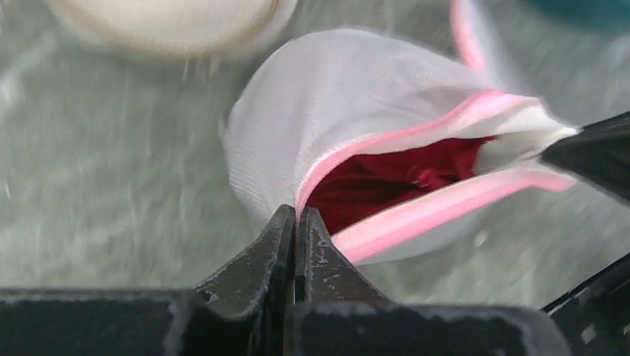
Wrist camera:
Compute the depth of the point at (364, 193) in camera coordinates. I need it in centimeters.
About 21.4 cm
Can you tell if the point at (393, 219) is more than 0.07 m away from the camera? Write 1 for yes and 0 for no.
1
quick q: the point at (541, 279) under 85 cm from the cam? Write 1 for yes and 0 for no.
1
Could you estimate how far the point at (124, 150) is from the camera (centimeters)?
About 26.8 cm
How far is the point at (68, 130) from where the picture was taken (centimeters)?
About 25.8 cm
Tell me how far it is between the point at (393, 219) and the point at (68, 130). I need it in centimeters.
About 19.9 cm
